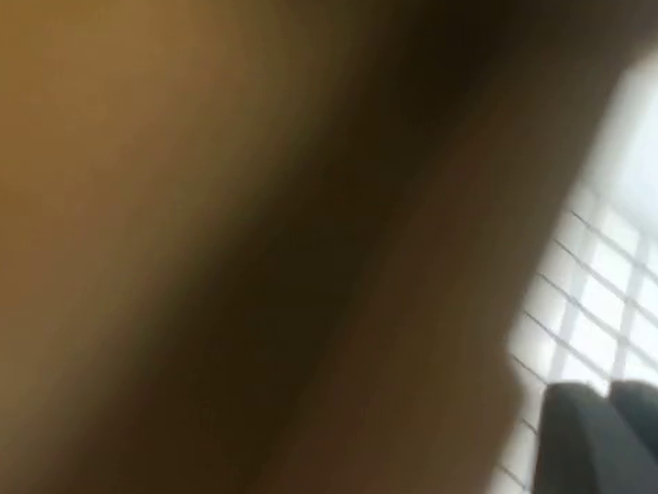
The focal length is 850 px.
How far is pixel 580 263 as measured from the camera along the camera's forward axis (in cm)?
63.5

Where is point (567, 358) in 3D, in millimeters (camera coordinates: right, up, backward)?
(159, -75, -579)

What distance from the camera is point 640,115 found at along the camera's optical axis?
600 mm

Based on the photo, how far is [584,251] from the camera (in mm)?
644

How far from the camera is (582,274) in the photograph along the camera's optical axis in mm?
632

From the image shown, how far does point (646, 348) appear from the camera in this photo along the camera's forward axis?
0.627 metres

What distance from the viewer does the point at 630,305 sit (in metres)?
0.643

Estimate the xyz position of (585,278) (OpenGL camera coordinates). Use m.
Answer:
(0.186, -0.023, -0.631)

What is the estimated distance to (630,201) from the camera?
2.149ft

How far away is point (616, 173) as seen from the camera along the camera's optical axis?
2.102 ft

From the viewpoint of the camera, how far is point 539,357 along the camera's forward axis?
566 millimetres
